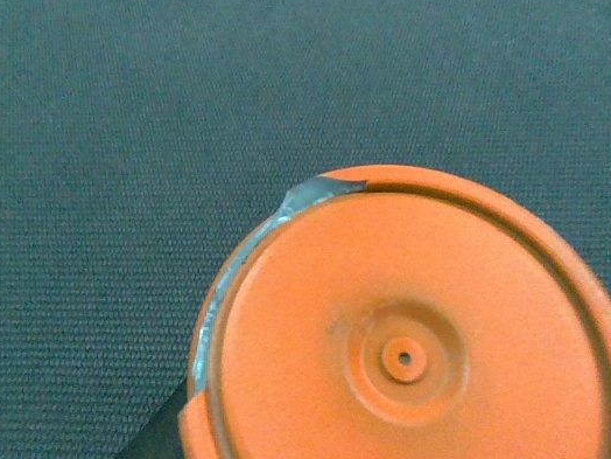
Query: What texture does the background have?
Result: It has a fine woven texture, like fabric.
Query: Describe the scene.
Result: A round orange object with a raised rim sits at the lower right, partly cut off by the edge of the photo. Part of its rim on the left looks missing or covered, showing a shiny greyish-blue strip. Behind it is a dark blue-green woven surface, with a darker area at the bottom left.
Query: Tell me how far into the scene the orange cap seen at (x=415, y=347) sits, measured from the camera. I need it in millimetres. Digits only.
Result: 61
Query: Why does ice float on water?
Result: Ice floats because it is less dense than liquid water.
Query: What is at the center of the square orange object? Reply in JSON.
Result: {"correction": "The orange object is round, not square.", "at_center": "a small raised disc with a tiny hole, set in a circular recess"}
